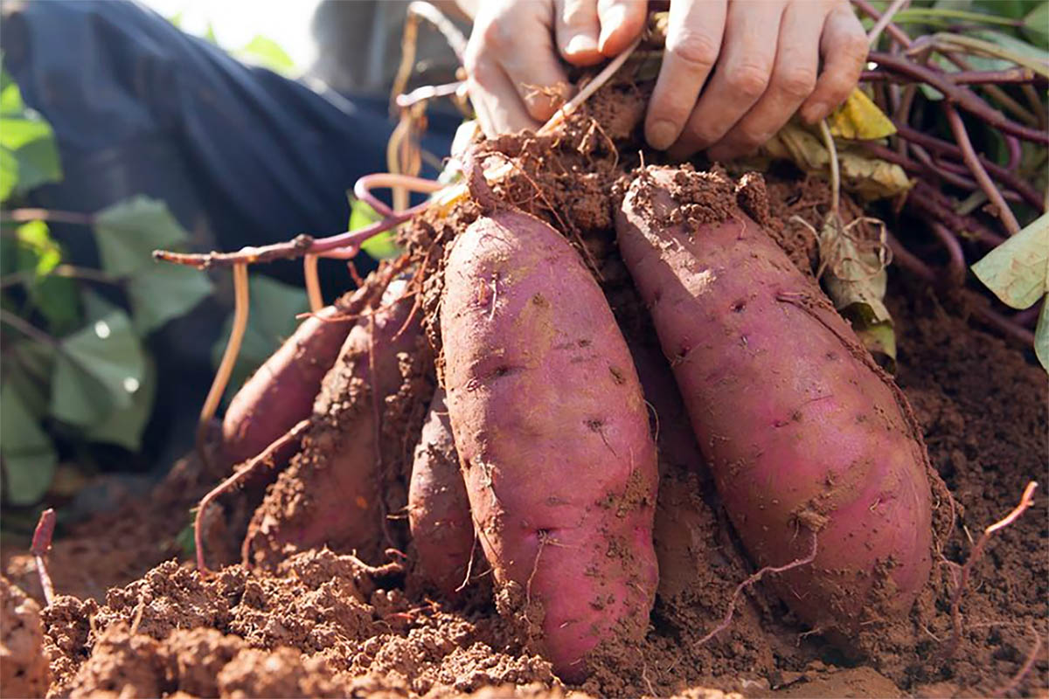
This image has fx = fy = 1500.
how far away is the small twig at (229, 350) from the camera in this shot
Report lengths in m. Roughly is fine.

about 0.66 meters

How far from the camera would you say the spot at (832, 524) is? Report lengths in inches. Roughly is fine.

about 20 inches

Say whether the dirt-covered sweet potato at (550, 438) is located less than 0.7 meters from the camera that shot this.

yes

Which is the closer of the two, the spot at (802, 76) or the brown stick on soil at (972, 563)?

the brown stick on soil at (972, 563)

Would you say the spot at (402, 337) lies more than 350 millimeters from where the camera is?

yes

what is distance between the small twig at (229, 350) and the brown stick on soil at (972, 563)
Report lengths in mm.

about 332 millimeters

